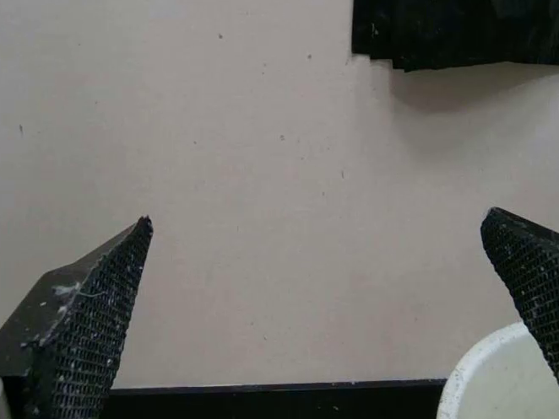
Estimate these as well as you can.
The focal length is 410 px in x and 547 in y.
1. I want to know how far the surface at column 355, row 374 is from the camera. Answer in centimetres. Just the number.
59.6
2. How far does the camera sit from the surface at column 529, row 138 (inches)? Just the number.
19.8
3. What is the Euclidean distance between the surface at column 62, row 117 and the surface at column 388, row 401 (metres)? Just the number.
0.532
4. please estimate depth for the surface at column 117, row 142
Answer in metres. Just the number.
0.521
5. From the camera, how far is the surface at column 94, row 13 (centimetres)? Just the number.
48.3
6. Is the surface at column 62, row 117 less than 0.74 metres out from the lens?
Yep
